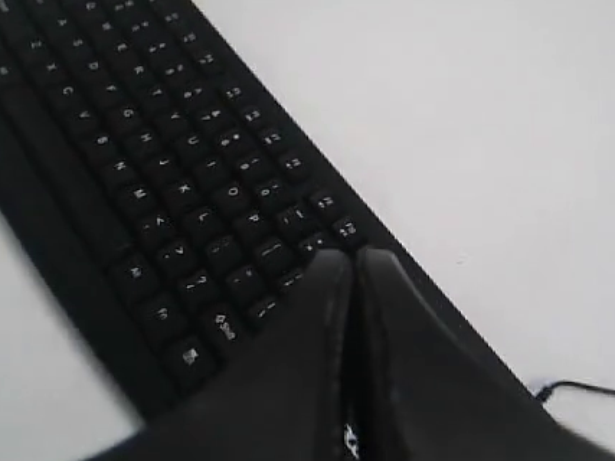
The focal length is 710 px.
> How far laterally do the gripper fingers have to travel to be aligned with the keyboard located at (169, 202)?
8.4 cm left.
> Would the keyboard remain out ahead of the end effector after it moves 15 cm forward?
Yes.
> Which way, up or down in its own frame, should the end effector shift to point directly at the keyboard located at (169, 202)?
Down.
